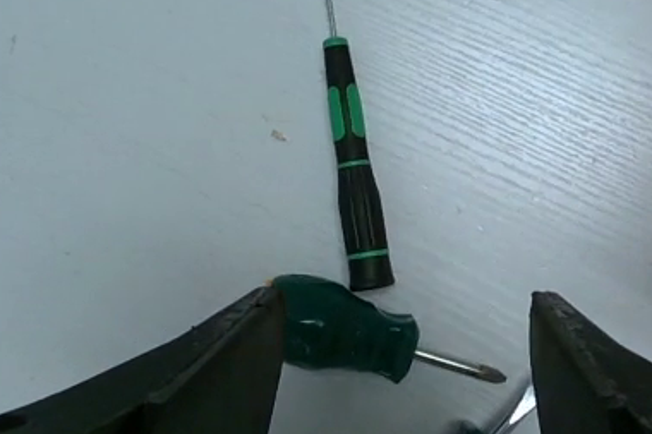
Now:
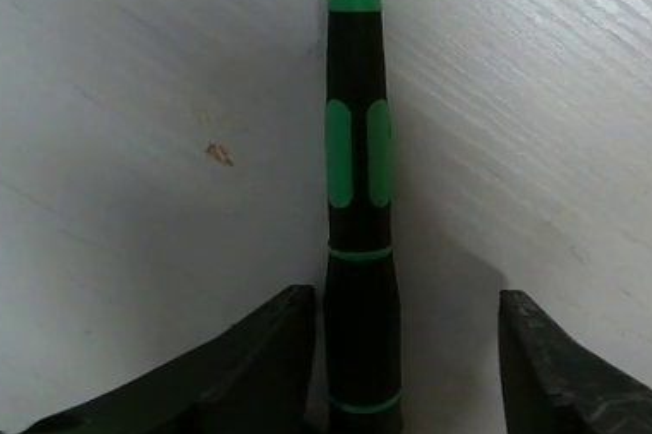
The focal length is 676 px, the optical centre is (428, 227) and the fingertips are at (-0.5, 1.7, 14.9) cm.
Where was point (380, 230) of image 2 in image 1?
[360, 149]
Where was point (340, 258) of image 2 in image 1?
[341, 167]
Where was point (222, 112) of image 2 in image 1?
[277, 113]
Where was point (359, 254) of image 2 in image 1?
[349, 163]
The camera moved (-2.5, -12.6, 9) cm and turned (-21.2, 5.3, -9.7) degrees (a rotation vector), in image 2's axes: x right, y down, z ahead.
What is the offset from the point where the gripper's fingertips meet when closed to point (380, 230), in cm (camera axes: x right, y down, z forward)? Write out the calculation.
Same point in image 1: (360, 149)
Lens distortion: small
With the camera's turn undone = (360, 149) rotated by (21.2, -5.3, 9.7) degrees = (322, -150)
Parallax in y = -150 − 230 = -380 px
Pixels from centre = -150 − 227 = -377 px
Depth = (focal length × move down − pixels from centre × move ahead) ÷ parallax = (676 × (-12.6) − (-377) × 9) ÷ (-380) = (-8517.6 − (-3393)) ÷ (-380) = -5124.6 ÷ (-380) = 13.5 cm
Right of the camera = (x − centre x) × depth ÷ focal length = (380 − 428) × 13.5 ÷ 676 = -1.0 cm
Down from the camera = (y − centre y) × depth ÷ focal length = (230 − 227) × 13.5 ÷ 676 = 0.1 cm
Offset = (right, down, depth) − fingertips = (-1.0, 0.1, 13.5) − (-0.5, 1.7, 14.9) = (-0.5, -1.6, -1.4) cm
If I closed now, would that point be between the fingertips? no
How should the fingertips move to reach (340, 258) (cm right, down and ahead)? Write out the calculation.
Same point in image 1: (341, 167)
Lens distortion: small
With the camera's turn undone = (341, 167) rotated by (21.2, -5.3, 9.7) degrees = (298, -132)
Parallax in y = -132 − 258 = -390 px
Pixels from centre = -132 − 227 = -359 px
Depth = (focal length × move down − pixels from centre × move ahead) ÷ parallax = (676 × (-12.6) − (-359) × 9) ÷ (-390) = (-8517.6 − (-3231)) ÷ (-390) = -5286.6 ÷ (-390) = 13.6 cm
Right of the camera = (x − centre x) × depth ÷ focal length = (340 − 428) × 13.6 ÷ 676 = -1.8 cm
Down from the camera = (y − centre y) × depth ÷ focal length = (258 − 227) × 13.6 ÷ 676 = 0.6 cm
Offset = (right, down, depth) − fingertips = (-1.8, 0.6, 13.6) − (-0.5, 1.7, 14.9) = (-1.3, -1.1, -1.3) cm
If I closed now, would that point be between the fingertips? maybe
